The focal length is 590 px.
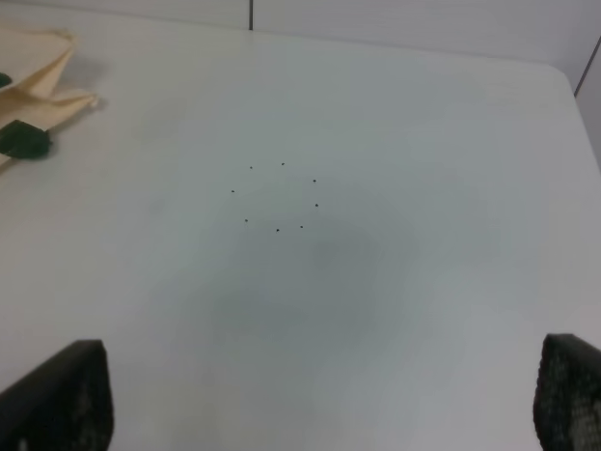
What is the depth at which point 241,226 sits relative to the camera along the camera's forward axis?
494mm

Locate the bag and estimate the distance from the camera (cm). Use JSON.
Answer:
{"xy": [32, 77], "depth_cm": 58.2}

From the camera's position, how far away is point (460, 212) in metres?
0.519

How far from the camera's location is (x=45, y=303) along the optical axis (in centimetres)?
43.1

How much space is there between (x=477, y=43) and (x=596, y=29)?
0.428ft

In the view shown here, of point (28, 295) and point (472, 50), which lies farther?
point (472, 50)

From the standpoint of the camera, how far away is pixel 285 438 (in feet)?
1.214

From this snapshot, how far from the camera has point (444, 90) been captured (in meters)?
0.648

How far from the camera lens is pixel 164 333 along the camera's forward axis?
41.8cm

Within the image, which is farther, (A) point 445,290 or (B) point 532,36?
(B) point 532,36

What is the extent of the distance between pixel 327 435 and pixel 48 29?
52.5cm

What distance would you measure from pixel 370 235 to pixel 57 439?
41.8 centimetres

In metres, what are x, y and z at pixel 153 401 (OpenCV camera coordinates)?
(-0.095, 0.114, 0.383)

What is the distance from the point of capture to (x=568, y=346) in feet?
0.371

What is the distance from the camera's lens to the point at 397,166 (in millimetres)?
557

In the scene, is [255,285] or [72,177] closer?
[255,285]

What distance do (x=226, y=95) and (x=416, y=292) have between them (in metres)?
0.300

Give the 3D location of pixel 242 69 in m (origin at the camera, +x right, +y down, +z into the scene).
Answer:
(-0.064, -0.173, 0.655)
